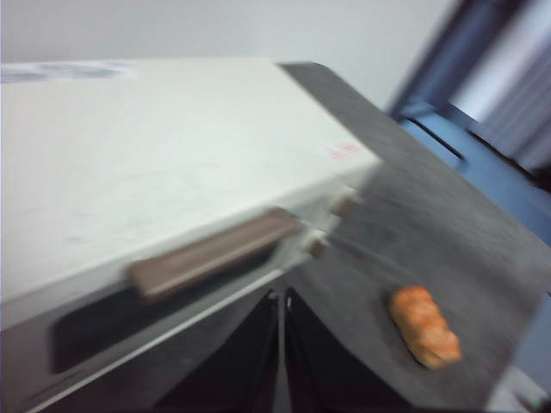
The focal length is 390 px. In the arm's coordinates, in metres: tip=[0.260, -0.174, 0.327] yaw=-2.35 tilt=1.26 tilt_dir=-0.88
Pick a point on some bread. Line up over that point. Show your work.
Bread: pixel (424, 324)
Spot straight below the gripper: below the picture
Error right in the picture ~ 0.269 m
Error up in the picture ~ 0.216 m
Picture right, in the arm's axes = (cos(yaw), sin(yaw)) = (cos(-2.35), sin(-2.35)) = (-0.703, -0.711)
Picture up, in the arm's axes = (-sin(yaw), cos(yaw)) = (0.711, -0.703)
Move = error right * picture right + error up * picture up = 0.269 * (-0.703, -0.711) + 0.216 * (0.711, -0.703) = (-0.036, -0.343) m
Goal = tip + move = (0.260, -0.174) + (-0.036, -0.343) = (0.224, -0.517) m
Length of the move = sqrt((-0.036)**2 + (-0.343)**2) = 0.345 m
Lined up already (within 0.02 m)? 0.345 >= 0.02, so no
